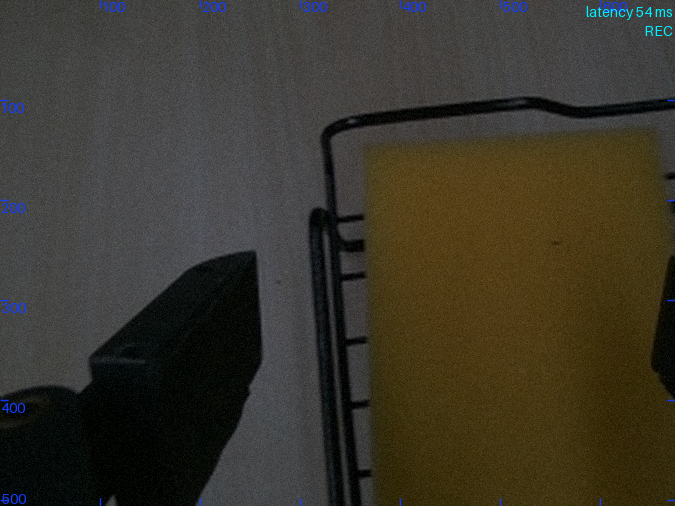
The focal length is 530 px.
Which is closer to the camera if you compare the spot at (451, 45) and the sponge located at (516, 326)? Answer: the sponge located at (516, 326)
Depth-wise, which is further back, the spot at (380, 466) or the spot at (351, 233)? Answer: the spot at (351, 233)
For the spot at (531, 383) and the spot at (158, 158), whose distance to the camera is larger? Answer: the spot at (158, 158)
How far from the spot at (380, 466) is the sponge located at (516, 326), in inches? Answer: approximately 1.6 in
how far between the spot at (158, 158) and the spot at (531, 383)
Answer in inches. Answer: approximately 6.4 in
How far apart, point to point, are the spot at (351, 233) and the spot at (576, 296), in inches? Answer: approximately 3.7 in
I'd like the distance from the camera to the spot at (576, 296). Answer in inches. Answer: approximately 4.3 in
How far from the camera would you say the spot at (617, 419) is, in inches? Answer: approximately 4.1 in
